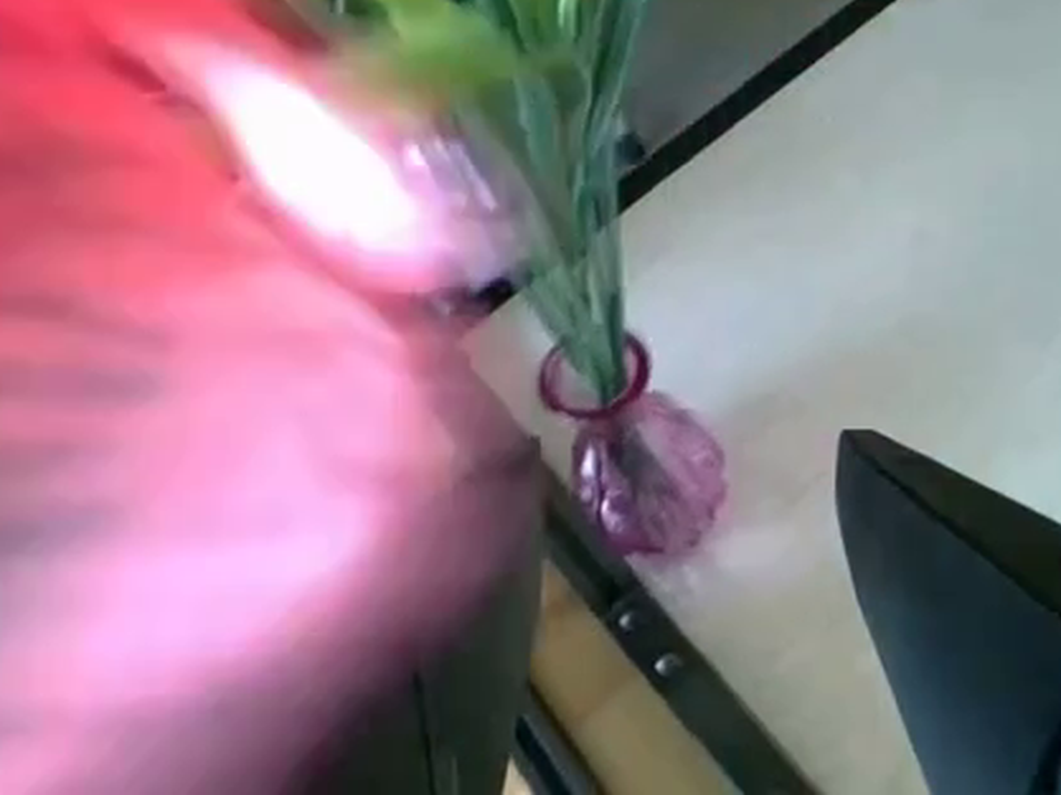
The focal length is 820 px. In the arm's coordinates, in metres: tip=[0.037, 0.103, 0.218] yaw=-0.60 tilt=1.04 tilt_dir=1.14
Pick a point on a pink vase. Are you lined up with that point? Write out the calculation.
Pink vase: at (658, 519)
Where the gripper would land if it went straight down: (821, 774)
Offset right in the picture ≈ -0.047 m
Offset up in the picture ≈ 0.085 m
Picture right, in the arm's axes = (cos(yaw), sin(yaw)) = (cos(-0.60), sin(-0.60)) = (0.825, -0.565)
Picture up, in the arm's axes = (-sin(yaw), cos(yaw)) = (0.565, 0.825)
Move = offset right · picture right + offset up · picture up = -0.047 · (0.825, -0.565) + 0.085 · (0.565, 0.825) = (0.009, 0.097) m
Target = tip + move = (0.037, 0.103) + (0.009, 0.097) = (0.046, 0.200) m
Distance to move = √(0.009² + 0.097²) = 0.097 m
Lined up (within 0.02 m)? 0.097 ≥ 0.02, so no
